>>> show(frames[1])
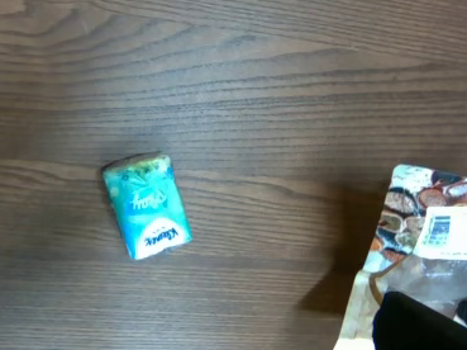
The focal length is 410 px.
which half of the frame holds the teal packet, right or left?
left
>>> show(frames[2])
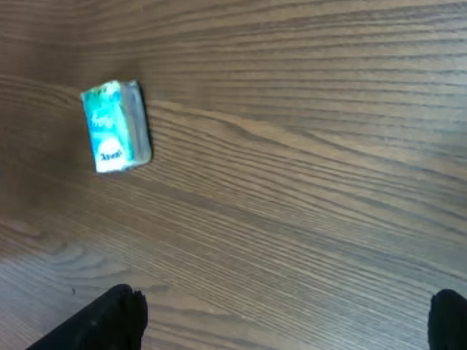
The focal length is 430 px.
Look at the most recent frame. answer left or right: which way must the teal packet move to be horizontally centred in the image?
right
